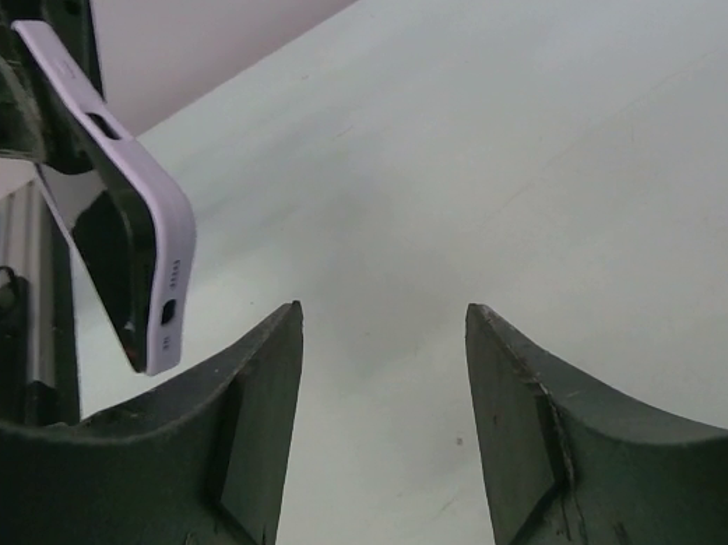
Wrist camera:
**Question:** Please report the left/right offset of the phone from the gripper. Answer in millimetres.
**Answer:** 72 millimetres left

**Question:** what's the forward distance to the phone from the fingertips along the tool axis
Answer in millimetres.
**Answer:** about 21 millimetres

